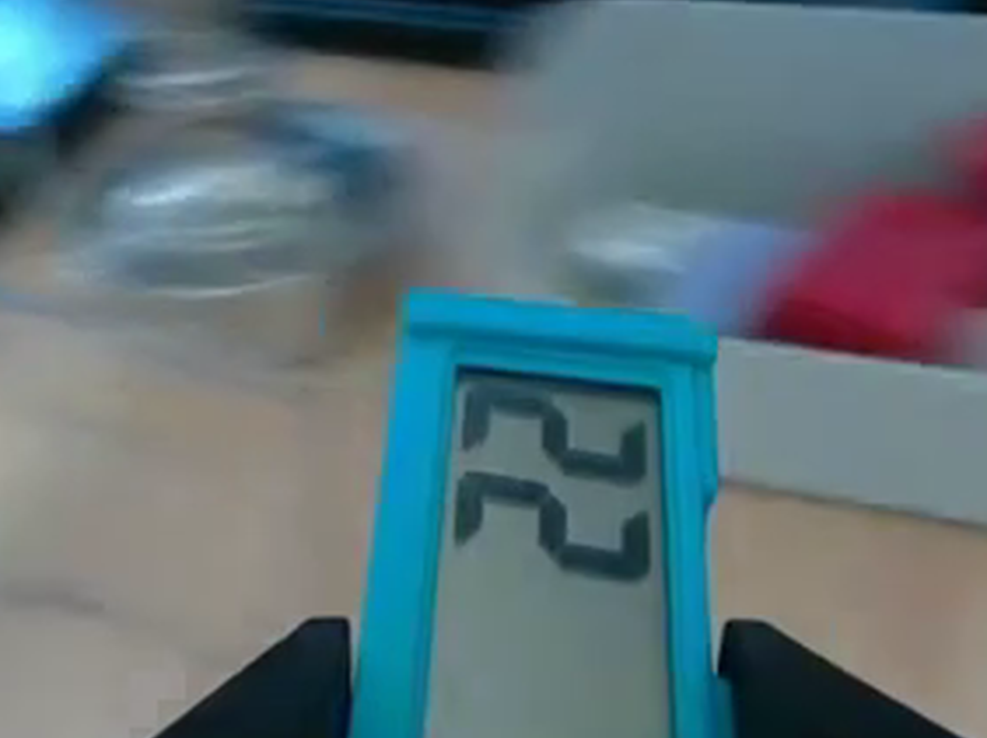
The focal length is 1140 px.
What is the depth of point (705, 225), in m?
0.337
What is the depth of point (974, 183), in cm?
33.0
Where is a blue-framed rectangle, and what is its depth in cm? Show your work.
Position in the image: (554, 620)
Endpoints: (362, 598), (710, 633)
Apparent size = √((710 - 362)² + (633 - 598)²) = 350 px
Physical size ≈ 3.1 cm
Distance = focal length × physical size / apparent size = 1140 × 3.1 / 350 = 10.1 cm
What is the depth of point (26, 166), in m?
0.459
